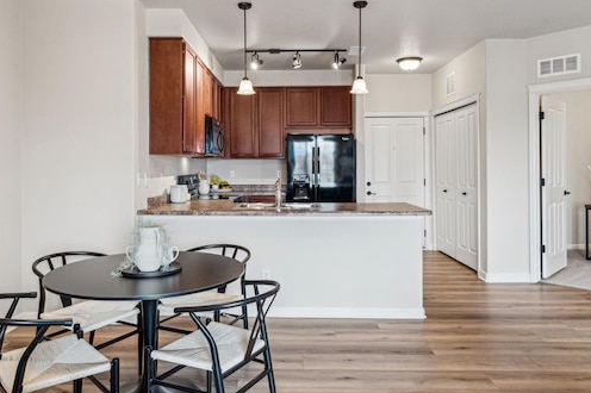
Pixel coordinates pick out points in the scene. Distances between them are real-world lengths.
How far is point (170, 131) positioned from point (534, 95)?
149 inches

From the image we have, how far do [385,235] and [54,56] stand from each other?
3028 millimetres

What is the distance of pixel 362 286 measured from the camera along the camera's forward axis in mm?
3578

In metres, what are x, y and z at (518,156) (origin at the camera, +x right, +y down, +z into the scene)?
(2.41, -0.44, 4.68)

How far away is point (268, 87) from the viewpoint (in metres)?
5.84

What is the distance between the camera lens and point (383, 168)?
632cm

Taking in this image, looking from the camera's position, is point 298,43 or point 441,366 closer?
point 441,366

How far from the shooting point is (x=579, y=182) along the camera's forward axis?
252 inches

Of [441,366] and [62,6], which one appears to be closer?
[441,366]

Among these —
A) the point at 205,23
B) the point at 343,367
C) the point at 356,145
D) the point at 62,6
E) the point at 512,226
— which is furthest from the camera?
the point at 356,145

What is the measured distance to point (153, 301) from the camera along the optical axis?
6.78 feet

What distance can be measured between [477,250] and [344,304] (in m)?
2.23

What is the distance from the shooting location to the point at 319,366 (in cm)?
268

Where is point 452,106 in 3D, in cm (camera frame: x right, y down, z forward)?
(202, -117, 553)

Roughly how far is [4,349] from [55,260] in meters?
0.74

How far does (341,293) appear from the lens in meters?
3.58

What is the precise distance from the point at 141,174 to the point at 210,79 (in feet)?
5.88

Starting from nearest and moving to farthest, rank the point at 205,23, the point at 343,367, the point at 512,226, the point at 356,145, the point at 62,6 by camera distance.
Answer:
the point at 343,367 → the point at 62,6 → the point at 205,23 → the point at 512,226 → the point at 356,145

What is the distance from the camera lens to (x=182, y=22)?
143 inches

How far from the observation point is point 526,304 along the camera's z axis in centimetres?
397

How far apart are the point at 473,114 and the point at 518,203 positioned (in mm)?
1116

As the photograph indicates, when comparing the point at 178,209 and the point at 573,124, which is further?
the point at 573,124

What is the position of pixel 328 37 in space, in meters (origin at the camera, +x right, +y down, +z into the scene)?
(0.35, -1.69, 4.45)
